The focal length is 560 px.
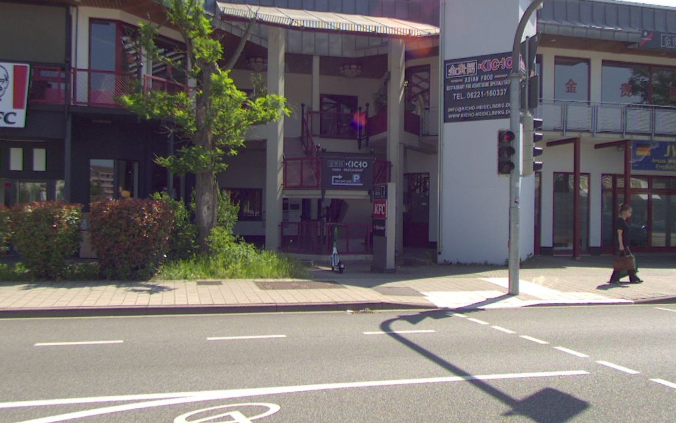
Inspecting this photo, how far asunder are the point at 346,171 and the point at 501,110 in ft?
15.1

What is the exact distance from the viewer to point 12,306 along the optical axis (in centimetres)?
797

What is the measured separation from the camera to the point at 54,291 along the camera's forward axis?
925cm

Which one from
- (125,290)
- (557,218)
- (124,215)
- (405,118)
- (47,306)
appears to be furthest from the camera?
(557,218)

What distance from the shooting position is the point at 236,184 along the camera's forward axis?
23324mm

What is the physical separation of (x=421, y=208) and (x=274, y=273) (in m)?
10.9

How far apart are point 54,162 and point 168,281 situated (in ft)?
24.1

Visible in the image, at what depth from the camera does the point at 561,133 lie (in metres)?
18.3

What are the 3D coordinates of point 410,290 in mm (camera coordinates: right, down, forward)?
(1351, 1435, 10711)

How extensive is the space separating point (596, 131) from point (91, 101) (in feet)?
51.6

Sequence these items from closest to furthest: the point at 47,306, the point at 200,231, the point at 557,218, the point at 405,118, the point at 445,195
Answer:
the point at 47,306 < the point at 200,231 < the point at 445,195 < the point at 405,118 < the point at 557,218

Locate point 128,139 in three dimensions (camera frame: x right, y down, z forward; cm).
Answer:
(-623, -206, 1640)

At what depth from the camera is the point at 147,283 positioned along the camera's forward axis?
10.3m

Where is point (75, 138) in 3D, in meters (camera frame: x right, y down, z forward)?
(-7.54, -2.01, 15.72)

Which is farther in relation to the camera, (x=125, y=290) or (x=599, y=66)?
(x=599, y=66)

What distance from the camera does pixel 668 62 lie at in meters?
21.5

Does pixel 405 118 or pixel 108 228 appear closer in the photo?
pixel 108 228

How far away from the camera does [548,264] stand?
15.6 m

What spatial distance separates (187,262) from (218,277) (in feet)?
3.60

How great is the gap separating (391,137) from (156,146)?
750cm

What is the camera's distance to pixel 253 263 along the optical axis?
1198 centimetres

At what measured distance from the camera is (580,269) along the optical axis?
14.8 metres

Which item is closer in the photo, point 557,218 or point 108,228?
point 108,228
